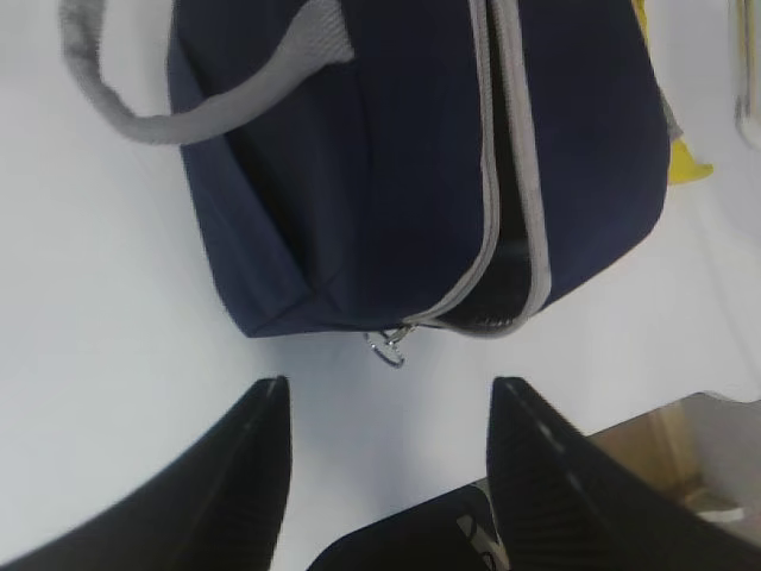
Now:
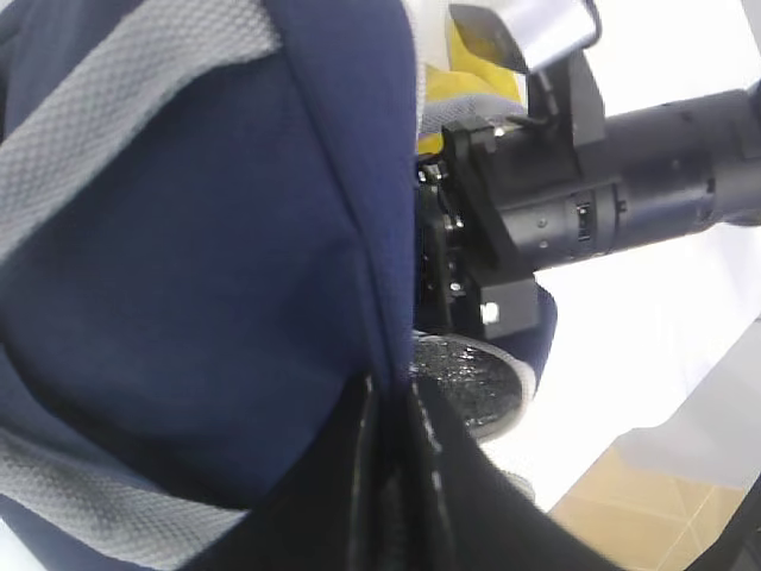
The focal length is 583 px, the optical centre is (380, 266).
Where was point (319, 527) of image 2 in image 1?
on the gripper
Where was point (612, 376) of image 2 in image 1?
[671, 334]
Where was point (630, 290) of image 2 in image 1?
[707, 261]
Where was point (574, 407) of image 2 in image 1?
[623, 346]
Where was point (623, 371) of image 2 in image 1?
[684, 334]
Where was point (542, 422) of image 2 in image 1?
[587, 347]
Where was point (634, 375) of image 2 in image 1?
[695, 342]
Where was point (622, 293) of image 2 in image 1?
[697, 260]
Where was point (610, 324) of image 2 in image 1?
[678, 284]
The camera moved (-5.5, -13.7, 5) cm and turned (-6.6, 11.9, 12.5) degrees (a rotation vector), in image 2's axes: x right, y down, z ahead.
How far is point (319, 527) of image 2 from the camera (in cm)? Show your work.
Same point in image 1: it moves with the camera, so can't triangulate
Depth ≈ 6.8 cm
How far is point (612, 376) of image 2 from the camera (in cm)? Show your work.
Same point in image 1: (671, 334)
Lens distortion: small
Without the rotation = (671, 334) rotated by (6.6, -11.9, -12.5) degrees = (533, 217)
Disparity in y = 217 − 376 = -159 px
Pixels from centre = 217 − 266 = -49 px
Depth = (focal length × move down − pixels from centre × move ahead) / disparity = (583 × (-13.7) − (-49) × 5) / (-159) = (-7987.1 − (-245)) / (-159) = -7742.1 / (-159) = 48.7 cm
